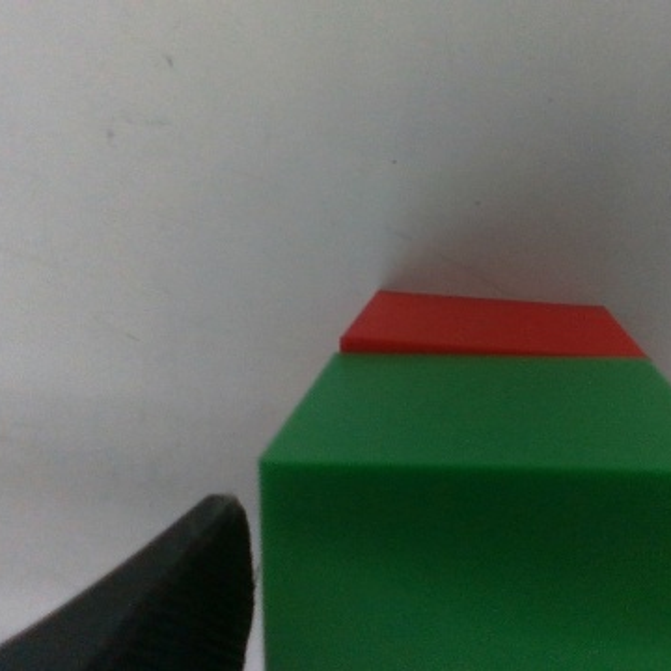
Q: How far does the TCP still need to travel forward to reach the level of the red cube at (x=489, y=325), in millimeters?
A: 54 millimeters ahead.
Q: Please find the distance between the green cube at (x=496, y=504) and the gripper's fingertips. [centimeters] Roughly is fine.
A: Roughly 2 centimeters.
